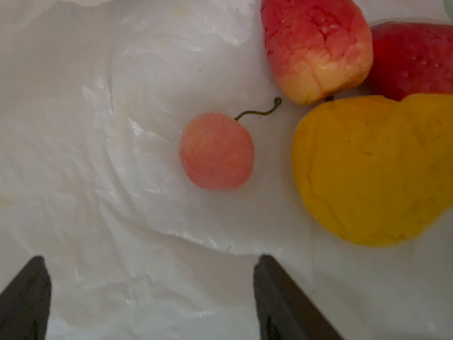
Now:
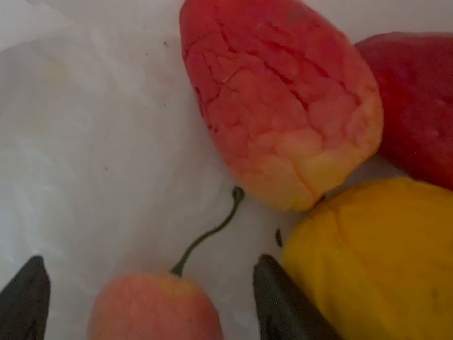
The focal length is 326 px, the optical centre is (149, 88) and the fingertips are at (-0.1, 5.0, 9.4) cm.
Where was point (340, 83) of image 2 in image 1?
[347, 29]
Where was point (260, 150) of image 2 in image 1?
[295, 58]
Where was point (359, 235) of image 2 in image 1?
[341, 109]
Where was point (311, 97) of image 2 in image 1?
[329, 33]
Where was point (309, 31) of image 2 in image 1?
[337, 2]
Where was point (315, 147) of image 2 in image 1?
[326, 59]
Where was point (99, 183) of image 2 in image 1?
[194, 77]
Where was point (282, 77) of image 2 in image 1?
[315, 22]
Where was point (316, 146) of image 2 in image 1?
[326, 59]
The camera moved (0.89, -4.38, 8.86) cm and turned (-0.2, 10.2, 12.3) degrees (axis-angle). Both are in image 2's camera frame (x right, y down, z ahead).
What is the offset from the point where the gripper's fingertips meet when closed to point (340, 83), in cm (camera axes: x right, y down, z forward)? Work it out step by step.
In image 1: (347, 29)
Lens distortion: small, but non-square pixels can throw off triangulation
Depth: about 8.8 cm
Right of the camera = (x - centre x) * depth / focal length = (340 - 149) * 8.8 / 326 = 5.2 cm
Down from the camera = (y - centre y) * depth / focal length = (83 - 88) * 8.8 / 326 = -0.1 cm
From the fingertips = (right, down, depth) - fingertips = (5.2, -0.1, 8.8) - (-0.1, 5.0, 9.4) = (5.3, -5.1, -0.6) cm
Between the fingers? no
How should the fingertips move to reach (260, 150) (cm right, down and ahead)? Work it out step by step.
In image 1: (295, 58)
Lens distortion: small
With the camera's turn undone = (295, 58) rotated by (0.2, -10.2, -12.3) degrees = (221, 36)
Shift in y = 36 - 150 = -114 px
Pixels from centre = 36 - 88 = -52 px
Depth = (focal length * move down - pixels from centre * move ahead) / shift = (326 * (-4.38) - (-52) * 8.86) / (-114) = (-1427.88 - (-460.72)) / (-114) = -967.16 / (-114) = 8.5 cm
Right of the camera = (x - centre x) * depth / focal length = (260 - 149) * 8.5 / 326 = 2.9 cm
Down from the camera = (y - centre y) * depth / focal length = (150 - 88) * 8.5 / 326 = 1.6 cm
From the fingertips = (right, down, depth) - fingertips = (2.9, 1.6, 8.5) - (-0.1, 5.0, 9.4) = (3.0, -3.4, -0.9) cm
Between the fingers? no
